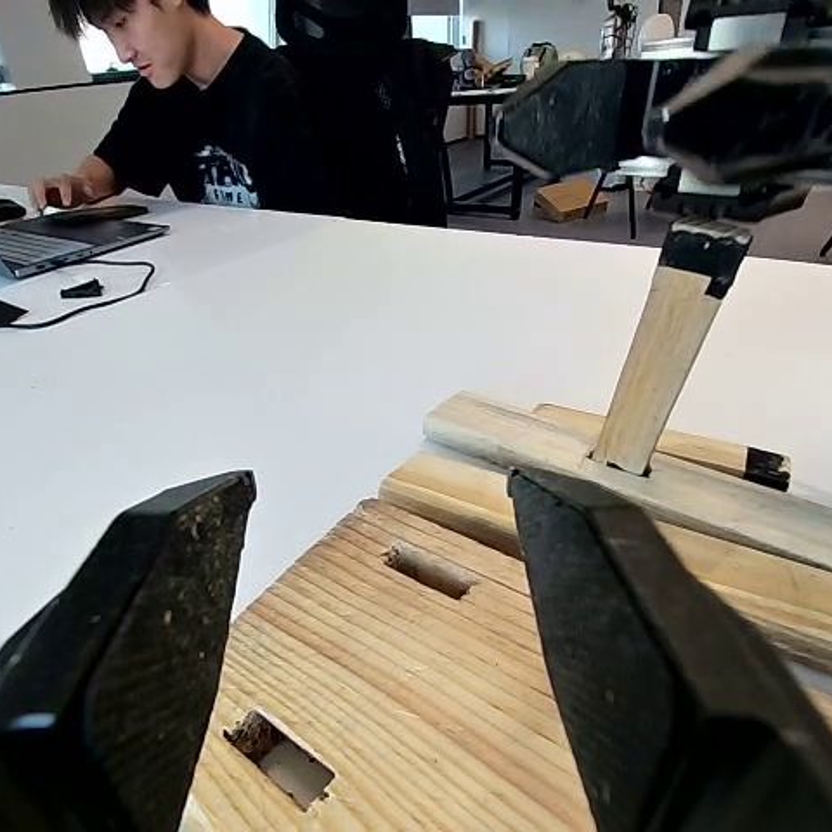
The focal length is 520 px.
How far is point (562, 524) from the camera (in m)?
0.076
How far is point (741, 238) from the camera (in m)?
0.179
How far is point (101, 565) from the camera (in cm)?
6.4
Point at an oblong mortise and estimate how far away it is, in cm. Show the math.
Pixel: (448, 579)
Opposite edges: (389, 551), (469, 589)
Size in pixels = √((469 - 389)² + (589 - 551)²) = 89 px
True size ≈ 3.8 cm
Depth = focal length · true size / size in pixels = 520 · 3.8 / 89 = 22.2 cm
